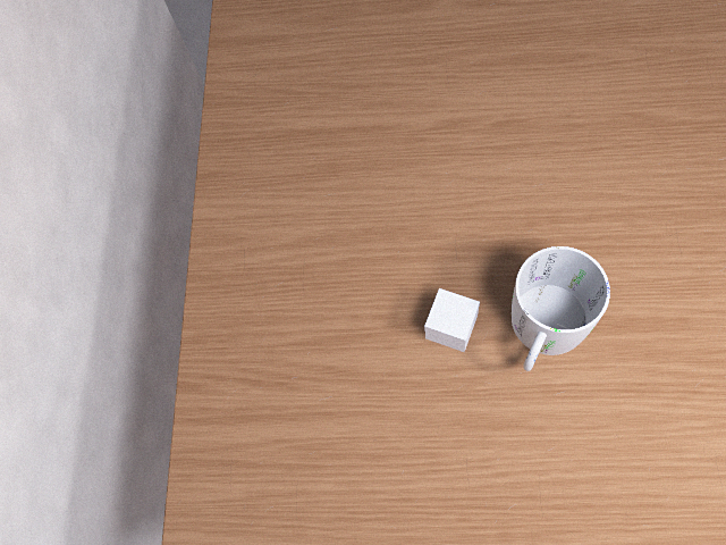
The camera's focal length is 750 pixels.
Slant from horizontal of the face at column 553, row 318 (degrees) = 0
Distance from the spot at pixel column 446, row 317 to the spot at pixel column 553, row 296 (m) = 0.14
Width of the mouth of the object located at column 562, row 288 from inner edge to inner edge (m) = 0.09
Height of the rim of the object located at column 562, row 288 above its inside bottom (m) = 0.10
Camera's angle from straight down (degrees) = 23
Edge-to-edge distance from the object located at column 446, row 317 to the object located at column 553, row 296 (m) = 0.04
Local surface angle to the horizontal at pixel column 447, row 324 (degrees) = 0
